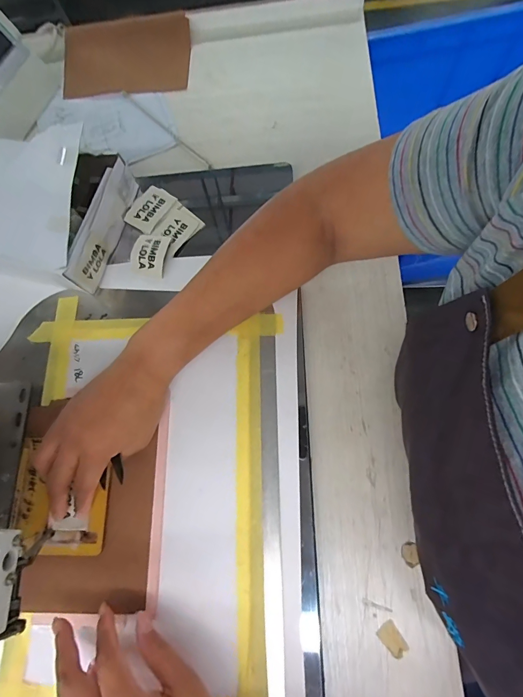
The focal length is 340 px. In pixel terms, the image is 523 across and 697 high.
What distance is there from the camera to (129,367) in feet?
1.007

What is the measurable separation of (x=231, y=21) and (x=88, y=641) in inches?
31.21

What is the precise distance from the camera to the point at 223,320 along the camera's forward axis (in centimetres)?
32.2

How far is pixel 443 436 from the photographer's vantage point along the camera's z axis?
0.751ft

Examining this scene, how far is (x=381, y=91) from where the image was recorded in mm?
657

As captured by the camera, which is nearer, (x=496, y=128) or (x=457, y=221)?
(x=496, y=128)

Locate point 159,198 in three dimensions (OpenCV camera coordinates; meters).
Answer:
(-0.125, -0.183, 0.421)

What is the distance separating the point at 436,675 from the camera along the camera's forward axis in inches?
11.32

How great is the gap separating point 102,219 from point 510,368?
15.73 inches

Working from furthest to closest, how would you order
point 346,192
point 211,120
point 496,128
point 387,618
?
point 211,120 > point 387,618 > point 346,192 > point 496,128

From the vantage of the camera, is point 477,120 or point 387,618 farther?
point 387,618

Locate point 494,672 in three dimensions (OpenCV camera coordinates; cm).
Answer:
(13.6, 18.9, 20.0)

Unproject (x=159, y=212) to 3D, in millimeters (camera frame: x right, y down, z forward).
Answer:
(-124, -165, 418)

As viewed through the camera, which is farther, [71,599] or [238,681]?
[71,599]

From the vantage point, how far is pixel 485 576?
0.198 meters

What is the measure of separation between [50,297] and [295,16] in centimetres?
53.6

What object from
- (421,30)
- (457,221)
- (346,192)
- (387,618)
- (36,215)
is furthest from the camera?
(421,30)

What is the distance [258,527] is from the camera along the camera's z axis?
12.39 inches

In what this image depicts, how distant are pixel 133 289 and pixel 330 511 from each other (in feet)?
1.043

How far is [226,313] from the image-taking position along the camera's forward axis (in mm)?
320

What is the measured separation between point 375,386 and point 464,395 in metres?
0.143

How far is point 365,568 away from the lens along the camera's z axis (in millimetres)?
313

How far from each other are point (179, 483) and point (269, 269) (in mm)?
217
